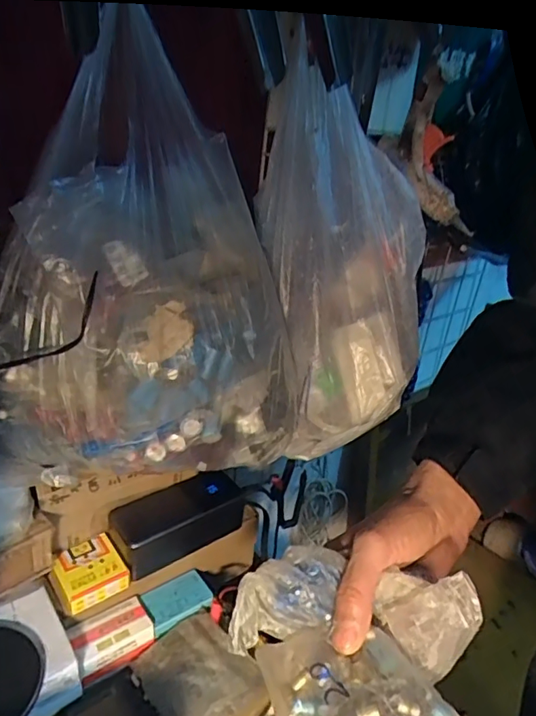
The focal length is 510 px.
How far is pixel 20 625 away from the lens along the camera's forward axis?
418 millimetres

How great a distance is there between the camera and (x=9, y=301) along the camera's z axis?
14.23 inches

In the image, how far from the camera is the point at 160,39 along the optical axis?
34.3 cm

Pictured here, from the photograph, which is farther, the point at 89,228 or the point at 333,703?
the point at 89,228

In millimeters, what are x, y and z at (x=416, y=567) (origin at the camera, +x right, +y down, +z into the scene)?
(103, 145, 353)

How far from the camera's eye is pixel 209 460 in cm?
38.9

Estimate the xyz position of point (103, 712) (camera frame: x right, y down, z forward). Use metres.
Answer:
(-0.131, 0.283, 0.408)

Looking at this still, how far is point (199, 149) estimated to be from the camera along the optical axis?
381 millimetres

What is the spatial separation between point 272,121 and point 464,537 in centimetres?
40.5

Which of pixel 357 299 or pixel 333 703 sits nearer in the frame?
pixel 333 703

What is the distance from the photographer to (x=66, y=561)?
0.467 meters

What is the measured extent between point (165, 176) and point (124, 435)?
0.184 meters

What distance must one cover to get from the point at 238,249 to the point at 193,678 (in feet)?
1.170

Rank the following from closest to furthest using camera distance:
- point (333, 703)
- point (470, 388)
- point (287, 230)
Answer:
point (333, 703), point (470, 388), point (287, 230)

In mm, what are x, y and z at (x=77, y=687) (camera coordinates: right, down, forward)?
(-150, 259, 402)

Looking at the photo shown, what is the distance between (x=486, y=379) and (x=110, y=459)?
30.1cm

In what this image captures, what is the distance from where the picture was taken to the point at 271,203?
492 millimetres

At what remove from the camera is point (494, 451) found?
1.289 ft

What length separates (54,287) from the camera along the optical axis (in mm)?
315

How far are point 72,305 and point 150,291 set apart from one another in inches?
1.96

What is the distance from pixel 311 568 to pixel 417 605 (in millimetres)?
68

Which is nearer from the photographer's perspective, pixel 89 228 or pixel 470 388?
pixel 89 228

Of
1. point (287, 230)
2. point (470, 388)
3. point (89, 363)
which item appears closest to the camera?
point (89, 363)
